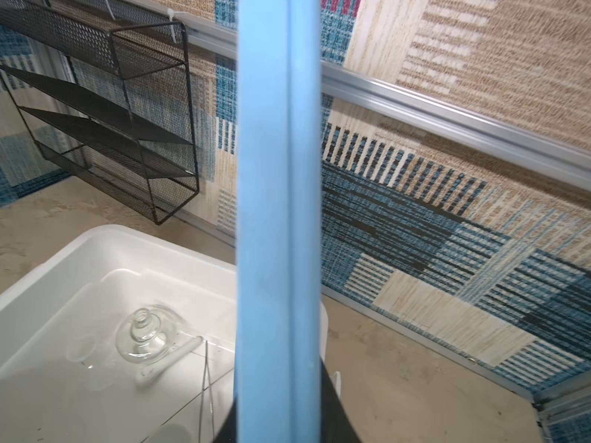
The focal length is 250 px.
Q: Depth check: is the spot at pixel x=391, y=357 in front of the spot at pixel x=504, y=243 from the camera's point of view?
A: No
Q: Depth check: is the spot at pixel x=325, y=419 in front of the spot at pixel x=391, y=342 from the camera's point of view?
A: Yes
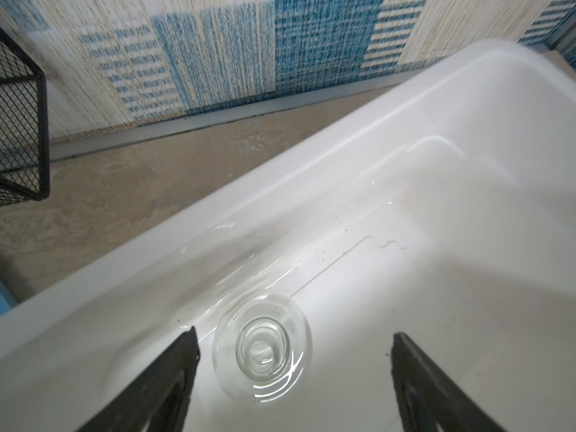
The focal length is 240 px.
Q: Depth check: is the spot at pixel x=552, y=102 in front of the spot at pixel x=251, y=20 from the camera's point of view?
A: Yes
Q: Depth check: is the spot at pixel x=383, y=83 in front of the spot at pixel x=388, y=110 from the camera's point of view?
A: No
